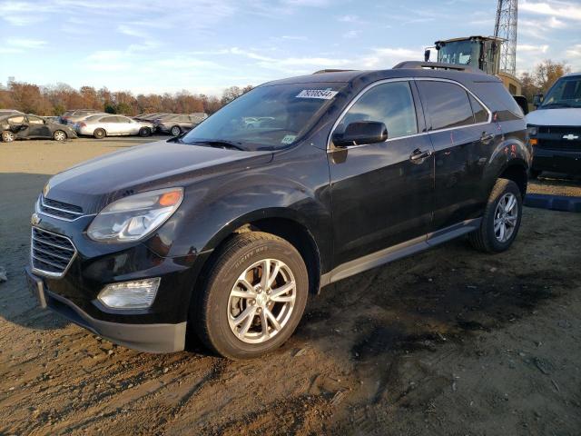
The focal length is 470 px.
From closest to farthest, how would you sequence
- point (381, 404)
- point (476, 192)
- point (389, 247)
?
1. point (381, 404)
2. point (389, 247)
3. point (476, 192)

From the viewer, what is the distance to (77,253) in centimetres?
269

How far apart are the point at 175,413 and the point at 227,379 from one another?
1.35 ft

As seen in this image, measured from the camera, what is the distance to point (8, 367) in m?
3.06

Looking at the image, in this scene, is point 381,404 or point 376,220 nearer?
point 381,404

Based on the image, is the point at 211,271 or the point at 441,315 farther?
the point at 441,315

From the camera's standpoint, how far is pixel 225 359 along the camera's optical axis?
3.11 metres

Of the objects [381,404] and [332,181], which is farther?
[332,181]

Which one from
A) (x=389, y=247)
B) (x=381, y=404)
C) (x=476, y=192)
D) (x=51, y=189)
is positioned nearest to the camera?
(x=381, y=404)

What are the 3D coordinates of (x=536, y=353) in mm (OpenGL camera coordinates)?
(1627, -896, -3105)

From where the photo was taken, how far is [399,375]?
9.43ft

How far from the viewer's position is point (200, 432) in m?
2.42

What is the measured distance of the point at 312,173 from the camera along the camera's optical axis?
10.7 feet

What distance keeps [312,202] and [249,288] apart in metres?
0.73

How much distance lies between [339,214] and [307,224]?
31cm

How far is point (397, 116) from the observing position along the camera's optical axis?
393 cm

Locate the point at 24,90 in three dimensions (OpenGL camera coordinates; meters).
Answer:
(-32.01, 15.32, -56.50)

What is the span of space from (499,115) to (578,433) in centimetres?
339

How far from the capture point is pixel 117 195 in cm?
277

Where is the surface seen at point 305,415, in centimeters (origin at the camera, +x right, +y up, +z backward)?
(8, -106, -254)

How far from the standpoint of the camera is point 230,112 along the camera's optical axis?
4383mm

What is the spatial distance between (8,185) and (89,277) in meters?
8.65

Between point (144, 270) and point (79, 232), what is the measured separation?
1.52ft
